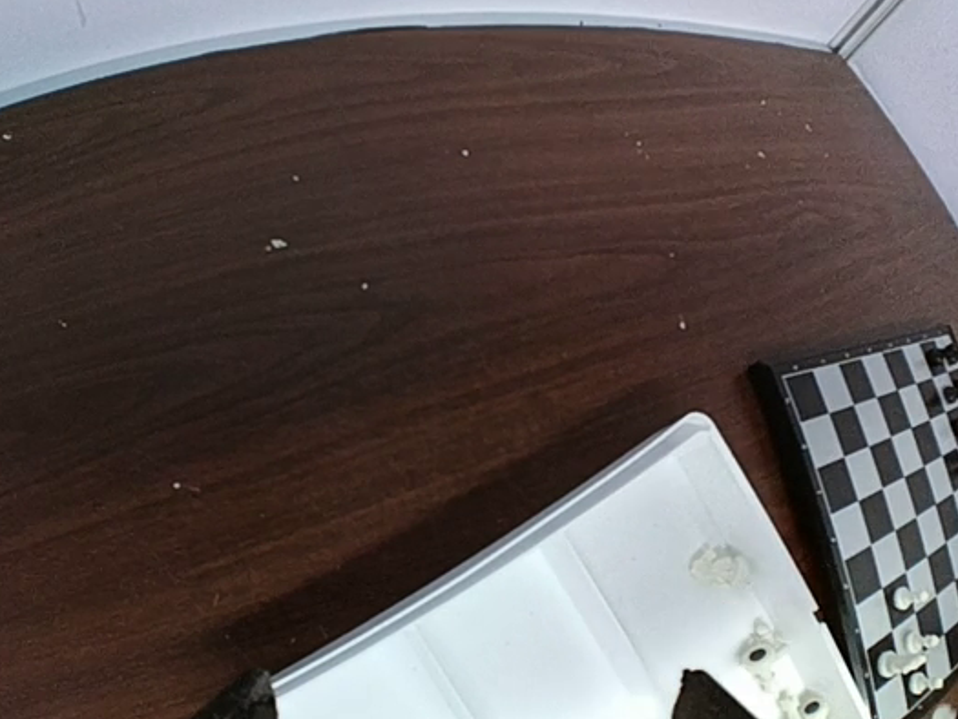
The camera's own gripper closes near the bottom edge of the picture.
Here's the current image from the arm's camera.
(1) How much further along its pointing direction must the tool tip go to reach the level of the white plastic tray near (520, 681)?
Solution: About 12.8 cm along the axis.
